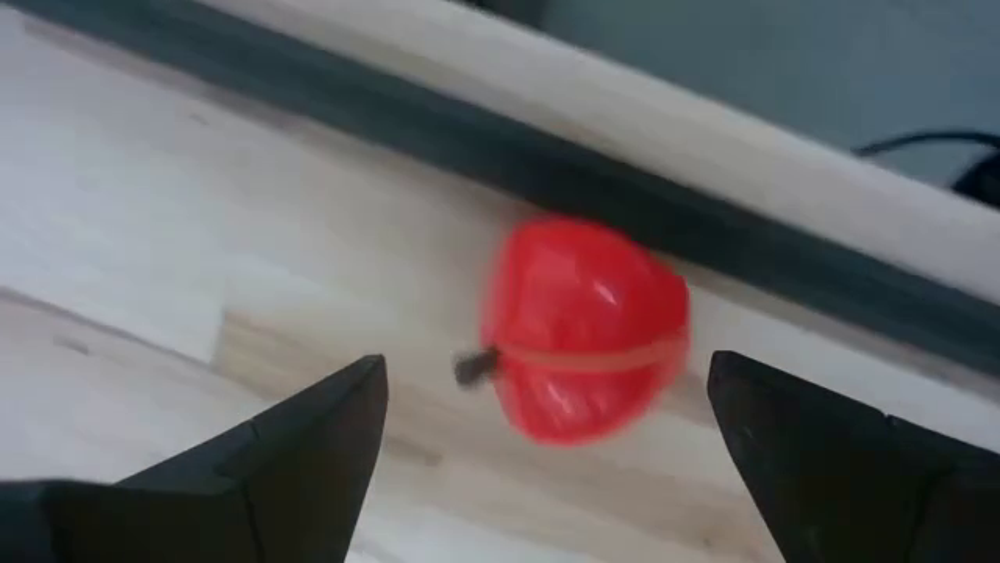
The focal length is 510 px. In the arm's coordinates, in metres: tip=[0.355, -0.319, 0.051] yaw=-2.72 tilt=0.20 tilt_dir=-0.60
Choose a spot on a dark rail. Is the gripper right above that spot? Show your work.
Dark rail: at (516, 157)
Going straight down, the gripper lands at: (550, 360)
Gap right in the image ≈ -0.012 m
Gap up in the image ≈ 0.047 m
Image right, in the arm's axes = (cos(yaw), sin(yaw)) = (cos(-2.72), sin(-2.72)) = (-0.912, -0.409)
Image up, in the arm's axes = (-sin(yaw), cos(yaw)) = (0.409, -0.912)
Move = gap right · image right + gap up · image up = -0.012 · (-0.912, -0.409) + 0.047 · (0.409, -0.912) = (0.030, -0.038) m
Target = tip + move = (0.355, -0.319) + (0.030, -0.038) = (0.385, -0.357) m
Length of the move = √(0.030² + (-0.038)²) = 0.048 m
Lined up (within 0.02 m)? 0.048 ≥ 0.02, so no
